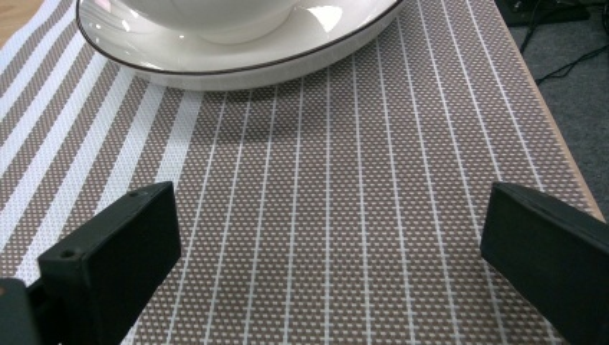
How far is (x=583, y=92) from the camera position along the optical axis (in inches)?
36.78

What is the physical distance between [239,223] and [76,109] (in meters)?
0.119

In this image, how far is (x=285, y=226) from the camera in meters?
0.116

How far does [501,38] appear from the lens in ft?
0.506

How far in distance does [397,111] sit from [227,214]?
0.278 feet

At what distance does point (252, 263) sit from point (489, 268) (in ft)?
0.258

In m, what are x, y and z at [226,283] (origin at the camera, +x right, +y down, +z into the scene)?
(-0.027, 0.039, 0.108)

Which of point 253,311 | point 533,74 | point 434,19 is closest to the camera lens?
point 253,311

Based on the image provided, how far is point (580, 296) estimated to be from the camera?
60 mm

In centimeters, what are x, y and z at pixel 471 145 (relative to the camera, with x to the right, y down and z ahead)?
(6.7, -1.1, 12.4)

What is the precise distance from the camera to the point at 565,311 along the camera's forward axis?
0.063 metres

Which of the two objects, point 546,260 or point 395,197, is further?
point 395,197

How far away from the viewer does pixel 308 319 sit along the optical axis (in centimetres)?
9.9

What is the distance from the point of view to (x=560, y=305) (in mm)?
64

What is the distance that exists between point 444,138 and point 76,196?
0.159m

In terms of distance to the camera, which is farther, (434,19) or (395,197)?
(434,19)

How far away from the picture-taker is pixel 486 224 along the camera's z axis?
8.4 centimetres

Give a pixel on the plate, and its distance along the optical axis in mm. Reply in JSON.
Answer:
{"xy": [178, 61], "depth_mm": 167}

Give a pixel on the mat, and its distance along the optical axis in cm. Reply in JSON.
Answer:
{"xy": [323, 216], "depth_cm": 11.6}
